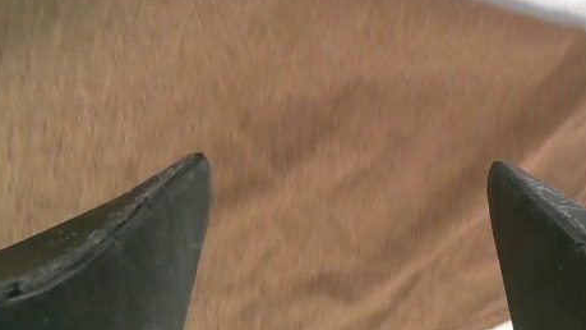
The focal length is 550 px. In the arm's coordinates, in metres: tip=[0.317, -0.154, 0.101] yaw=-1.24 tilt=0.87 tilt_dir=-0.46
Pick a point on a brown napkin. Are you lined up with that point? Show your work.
Brown napkin: at (121, 36)
Spot straight below the gripper: (200, 99)
Gap right in the image ≈ -0.027 m
Gap up in the image ≈ 0.028 m
Image right, in the arm's axes = (cos(yaw), sin(yaw)) = (cos(-1.24), sin(-1.24)) = (0.325, -0.946)
Image up, in the arm's axes = (-sin(yaw), cos(yaw)) = (0.946, 0.325)
Move = gap right × image right + gap up × image up = -0.027 × (0.325, -0.946) + 0.028 × (0.946, 0.325) = (0.018, 0.035) m
Goal = tip + move = (0.317, -0.154) + (0.018, 0.035) = (0.335, -0.119) m
Length of the move = √(0.018² + 0.035²) = 0.039 m
Lined up (within 0.02 m)? 0.039 ≥ 0.02, so no
